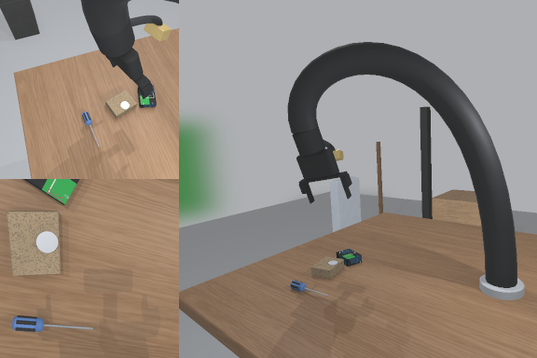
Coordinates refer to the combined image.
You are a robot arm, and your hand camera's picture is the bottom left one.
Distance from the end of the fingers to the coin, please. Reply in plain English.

Measured from the fingertips, the coin is 0.174 metres away.

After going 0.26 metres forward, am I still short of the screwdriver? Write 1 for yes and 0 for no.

0

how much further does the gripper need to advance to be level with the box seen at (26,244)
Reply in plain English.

The remaining forward travel before the fingers are even with the box seen at (26,244) is 0.165 metres.

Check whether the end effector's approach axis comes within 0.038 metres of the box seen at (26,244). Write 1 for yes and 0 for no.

0

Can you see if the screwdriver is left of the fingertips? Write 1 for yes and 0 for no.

1

